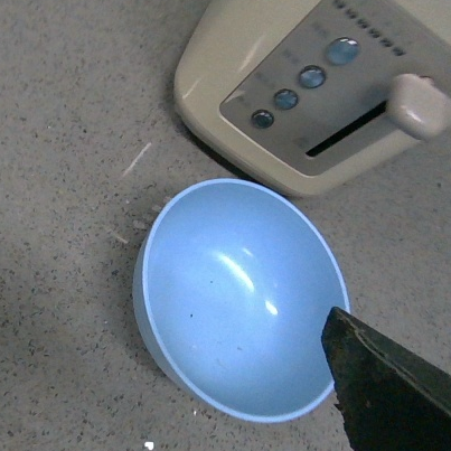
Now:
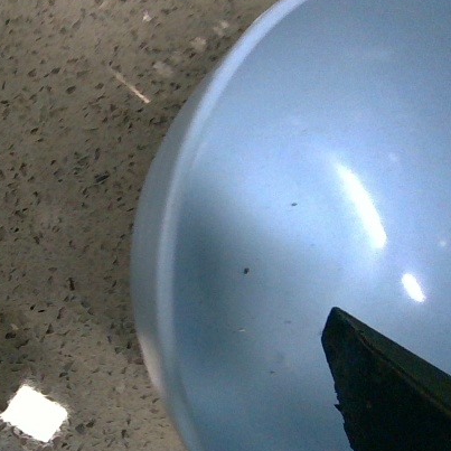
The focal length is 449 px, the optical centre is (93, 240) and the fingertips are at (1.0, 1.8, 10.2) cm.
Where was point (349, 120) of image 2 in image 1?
[223, 238]
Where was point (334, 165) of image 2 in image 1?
[223, 259]
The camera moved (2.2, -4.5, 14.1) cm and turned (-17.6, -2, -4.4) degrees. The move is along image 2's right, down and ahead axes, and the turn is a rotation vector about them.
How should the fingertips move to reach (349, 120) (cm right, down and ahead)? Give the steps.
Match in image 1: (223, 238)
Lens distortion: small
Without the rotation = (223, 238) rotated by (17.6, 2, 4.4) degrees = (252, 106)
Disparity in x = 252 - 349 = -97 px
Pixels from centre = 252 - 93 = 159 px
Depth = (focal length × move right - pixels from centre × move ahead) / disparity = (449 × 2.2 - 159 × 14.1) / (-97) = (987.8 - 2241.9) / (-97) = -1254.1 / (-97) = 12.9 cm
Right of the camera ≈ 7.5 cm
Down from the camera ≈ -3.5 cm
Offset = (right, down, depth) - fingertips = (7.5, -3.5, 12.9) - (1.0, 1.8, 10.2) = (6.5, -5.3, 2.7) cm
Between the fingers? no
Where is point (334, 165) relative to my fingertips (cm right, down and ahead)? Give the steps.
Match in image 1: (223, 259)
Lens distortion: small
Without the rotation = (223, 259) rotated by (17.6, 2, 4.4) degrees = (248, 129)
Disparity in x = 248 - 334 = -86 px
Pixels from centre = 248 - 93 = 155 px
Depth = (focal length × move right - pixels from centre × move ahead) / disparity = (449 × 2.2 - 155 × 14.1) / (-86) = (987.8 - 2185.5) / (-86) = -1197.7 / (-86) = 13.9 cm
Right of the camera = (x - centre x) × depth / focal length = (334 - 93) × 13.9 / 449 = 7.5 cm
Down from the camera = (y - centre y) × depth / focal length = (165 - 240) × 13.9 / 449 = -2.3 cm
Offset = (right, down, depth) - fingertips = (7.5, -2.3, 13.9) - (1.0, 1.8, 10.2) = (6.5, -4.1, 3.7) cm
Between the fingers? no
